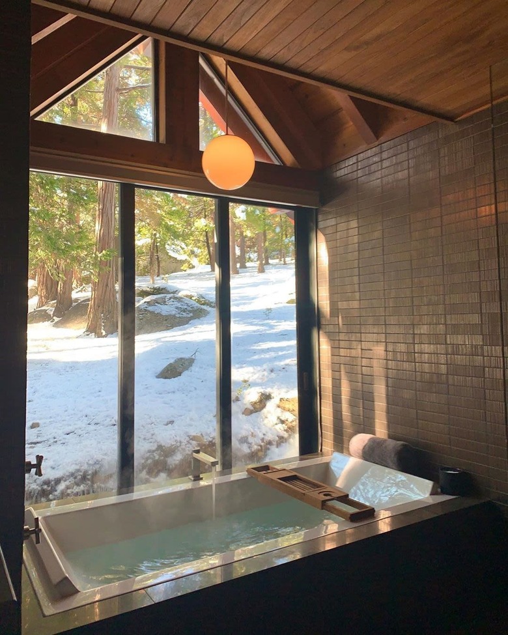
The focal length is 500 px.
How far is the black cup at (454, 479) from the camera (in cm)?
275.6
